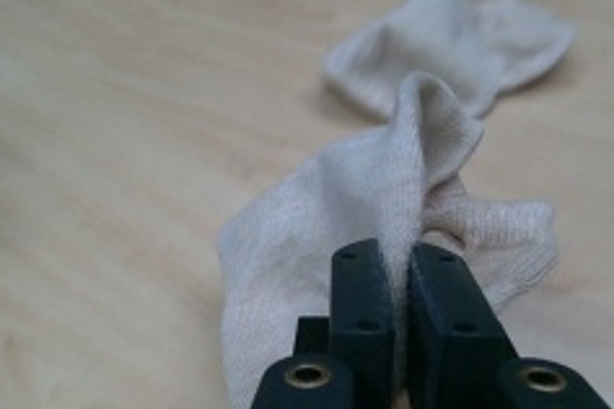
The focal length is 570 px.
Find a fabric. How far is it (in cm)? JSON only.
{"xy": [490, 42], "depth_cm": 26.1}
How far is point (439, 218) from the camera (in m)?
0.14
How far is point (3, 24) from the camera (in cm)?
34.7
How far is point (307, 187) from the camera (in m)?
0.14
